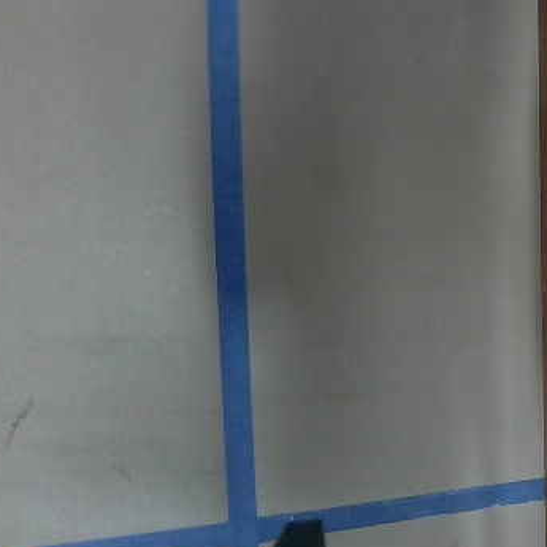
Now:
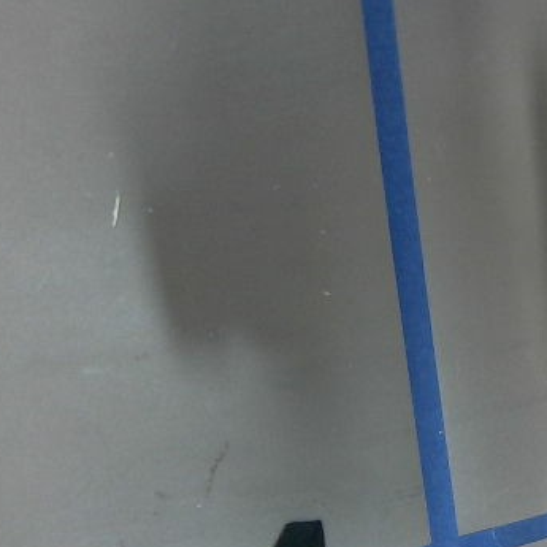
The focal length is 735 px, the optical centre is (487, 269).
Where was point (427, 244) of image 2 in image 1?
[250, 238]
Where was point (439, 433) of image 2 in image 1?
[247, 417]
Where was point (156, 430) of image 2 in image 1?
out of view
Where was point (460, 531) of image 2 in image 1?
[259, 513]
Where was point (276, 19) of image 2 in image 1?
[121, 14]
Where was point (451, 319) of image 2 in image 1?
[268, 310]
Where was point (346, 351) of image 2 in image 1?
[159, 328]
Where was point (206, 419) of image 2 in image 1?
[13, 376]
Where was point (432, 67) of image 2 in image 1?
[270, 75]
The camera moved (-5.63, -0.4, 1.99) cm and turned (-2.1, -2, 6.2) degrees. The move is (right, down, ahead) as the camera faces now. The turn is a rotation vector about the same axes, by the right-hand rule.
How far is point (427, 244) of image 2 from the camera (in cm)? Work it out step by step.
Match in image 1: (250, 238)
Lens distortion: small
Corrected for the turn = (250, 238) rotated by (2.1, 2, -6.2) degrees = (274, 236)
Parallax in x = 274 - 427 = -153 px
Pixels from centre = 274 - 487 = -213 px
Depth = (focal length * move right - pixels from centre * move ahead) / parallax = (735 * (-5.63) - (-213) * 1.99) / (-153) = (-4138.05 - (-423.87)) / (-153) = -3714.18 / (-153) = 24.3 cm
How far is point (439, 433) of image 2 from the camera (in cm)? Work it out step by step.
Match in image 1: (247, 417)
Lens distortion: small
Corrected for the turn = (247, 417) rotated by (2.1, 2, -6.2) degrees = (292, 411)
Parallax in x = 292 - 439 = -147 px
Pixels from centre = 292 - 487 = -195 px
Depth = (focal length * move right - pixels from centre * move ahead) / parallax = (735 * (-5.63) - (-195) * 1.99) / (-147) = (-4138.05 - (-388.05)) / (-147) = -3750 / (-147) = 25.5 cm
